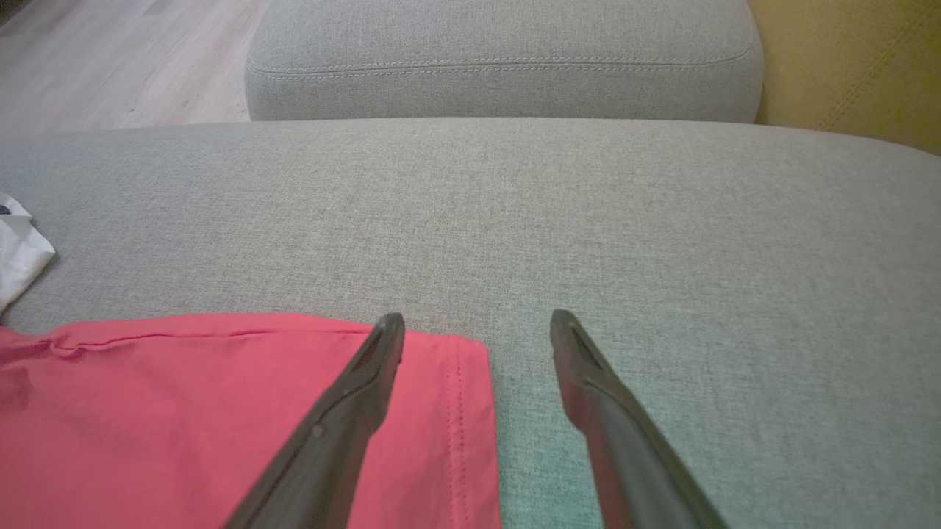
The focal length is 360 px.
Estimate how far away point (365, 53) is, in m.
0.34
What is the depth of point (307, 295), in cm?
17.5
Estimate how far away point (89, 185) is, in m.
0.24
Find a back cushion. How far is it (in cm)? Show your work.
Pixel: (501, 58)
Endpoints: (246, 61), (763, 61)
Span in the image = 763 - 246 = 517 px
Real span ≈ 51.8 cm
Distance = focal length * real span / span in the image = 360 * 51.8 / 517 = 36.1 cm
